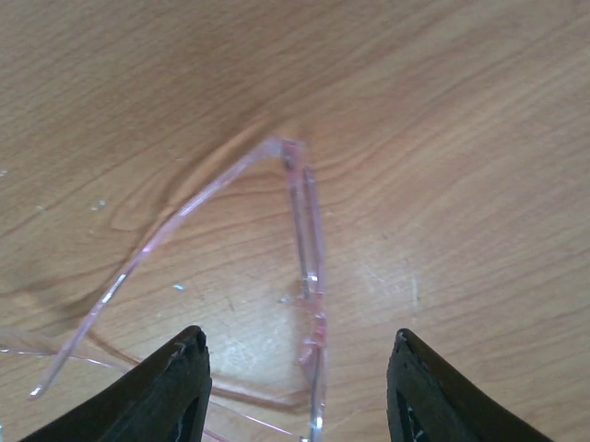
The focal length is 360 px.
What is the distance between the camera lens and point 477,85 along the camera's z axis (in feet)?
0.489

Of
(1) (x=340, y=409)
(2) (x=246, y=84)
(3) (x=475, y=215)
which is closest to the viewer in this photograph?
(2) (x=246, y=84)

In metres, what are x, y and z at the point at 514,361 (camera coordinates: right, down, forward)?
(0.115, 0.074, 0.187)

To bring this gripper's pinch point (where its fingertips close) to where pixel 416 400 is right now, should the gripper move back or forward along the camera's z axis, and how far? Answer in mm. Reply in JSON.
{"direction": "back", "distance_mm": 21}

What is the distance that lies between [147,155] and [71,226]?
4.5cm

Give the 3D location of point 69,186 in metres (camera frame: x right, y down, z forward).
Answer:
(-0.092, -0.013, 0.146)

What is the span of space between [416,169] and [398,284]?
0.178ft

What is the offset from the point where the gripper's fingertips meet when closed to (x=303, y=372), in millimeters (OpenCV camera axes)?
(3, 43, 82)

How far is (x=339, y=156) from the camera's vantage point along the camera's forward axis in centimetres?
15.2

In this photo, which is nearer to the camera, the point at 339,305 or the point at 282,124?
the point at 282,124

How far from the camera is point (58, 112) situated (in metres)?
0.139

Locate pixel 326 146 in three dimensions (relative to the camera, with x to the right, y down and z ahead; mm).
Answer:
(13, -30, 151)

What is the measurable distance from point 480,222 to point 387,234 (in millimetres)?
44

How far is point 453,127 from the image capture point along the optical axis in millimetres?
153

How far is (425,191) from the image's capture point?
159 millimetres

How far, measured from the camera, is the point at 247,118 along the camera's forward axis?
145 millimetres

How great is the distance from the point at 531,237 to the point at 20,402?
0.833 ft

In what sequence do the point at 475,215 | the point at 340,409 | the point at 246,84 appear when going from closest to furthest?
1. the point at 246,84
2. the point at 475,215
3. the point at 340,409

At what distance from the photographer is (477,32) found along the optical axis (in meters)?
0.144

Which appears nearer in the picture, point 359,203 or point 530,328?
point 359,203

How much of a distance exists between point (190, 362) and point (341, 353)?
0.370 ft

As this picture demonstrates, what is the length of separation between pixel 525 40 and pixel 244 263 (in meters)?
0.150

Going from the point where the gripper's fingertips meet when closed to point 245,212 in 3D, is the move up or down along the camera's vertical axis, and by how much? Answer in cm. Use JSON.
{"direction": "up", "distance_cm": 3.6}

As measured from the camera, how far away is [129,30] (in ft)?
0.440

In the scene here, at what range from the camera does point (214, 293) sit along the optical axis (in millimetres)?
163

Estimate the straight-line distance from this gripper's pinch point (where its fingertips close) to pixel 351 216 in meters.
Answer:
0.076

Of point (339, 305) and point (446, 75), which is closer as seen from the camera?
point (446, 75)
